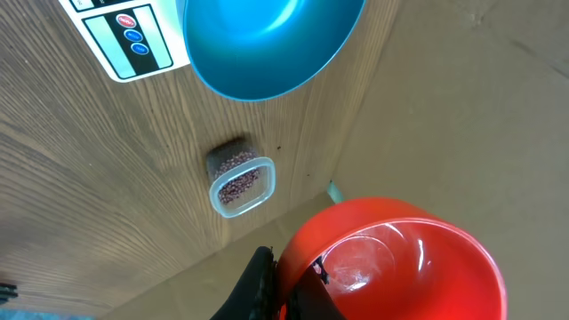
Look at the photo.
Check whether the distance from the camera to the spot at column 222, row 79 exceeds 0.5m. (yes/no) No
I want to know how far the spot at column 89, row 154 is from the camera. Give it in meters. About 0.36m from the camera.
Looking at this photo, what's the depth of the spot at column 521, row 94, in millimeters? The depth is 378mm.
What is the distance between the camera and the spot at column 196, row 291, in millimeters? Roughly 892mm.
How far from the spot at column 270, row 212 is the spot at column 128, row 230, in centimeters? Estimated: 45cm.
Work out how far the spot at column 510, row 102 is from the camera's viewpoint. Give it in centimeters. Somewhere near 39cm.
